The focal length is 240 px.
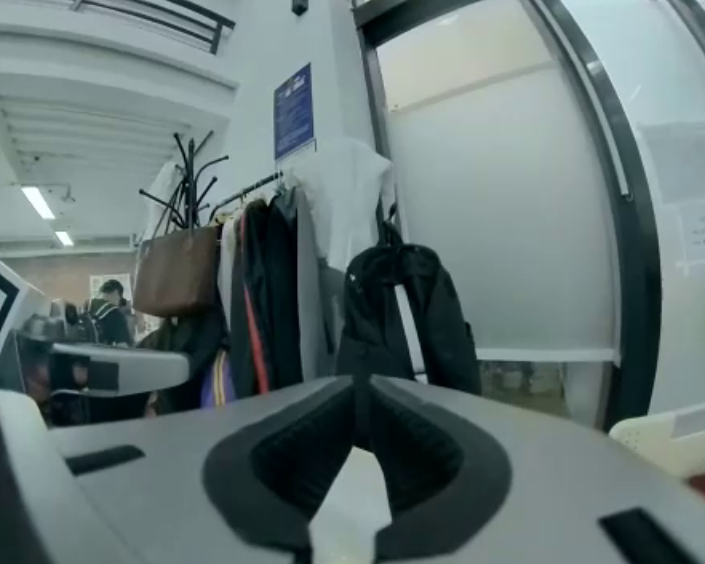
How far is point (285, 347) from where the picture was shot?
2.248 feet

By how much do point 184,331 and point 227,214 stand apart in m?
0.480

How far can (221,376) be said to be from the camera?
75.1 centimetres

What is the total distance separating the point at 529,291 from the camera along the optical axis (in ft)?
2.747

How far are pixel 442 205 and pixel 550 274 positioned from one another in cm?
54.1

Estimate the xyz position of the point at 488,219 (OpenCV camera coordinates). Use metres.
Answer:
(0.565, -0.253, 0.899)

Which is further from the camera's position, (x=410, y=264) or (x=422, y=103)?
(x=422, y=103)

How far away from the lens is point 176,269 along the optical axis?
2.259 feet

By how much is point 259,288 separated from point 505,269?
3.042 feet

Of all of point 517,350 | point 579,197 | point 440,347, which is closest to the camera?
point 440,347

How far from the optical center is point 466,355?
0.482 metres

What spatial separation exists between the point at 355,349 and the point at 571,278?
87.1 cm

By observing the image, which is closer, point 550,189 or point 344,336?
point 344,336

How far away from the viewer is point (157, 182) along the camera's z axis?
2.730 ft

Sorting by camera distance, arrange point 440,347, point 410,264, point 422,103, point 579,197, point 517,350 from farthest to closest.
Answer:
point 422,103
point 517,350
point 579,197
point 410,264
point 440,347

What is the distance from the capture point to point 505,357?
0.901 m

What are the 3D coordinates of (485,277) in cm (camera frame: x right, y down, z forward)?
(56.1, -1.4, 94.3)

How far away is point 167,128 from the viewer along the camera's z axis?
1641 mm

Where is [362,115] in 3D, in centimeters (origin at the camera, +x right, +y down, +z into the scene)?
(4.2, -77.6, 97.9)

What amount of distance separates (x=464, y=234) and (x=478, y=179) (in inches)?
9.57

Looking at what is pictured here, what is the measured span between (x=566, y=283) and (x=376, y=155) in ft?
2.792

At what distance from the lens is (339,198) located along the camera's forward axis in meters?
0.700
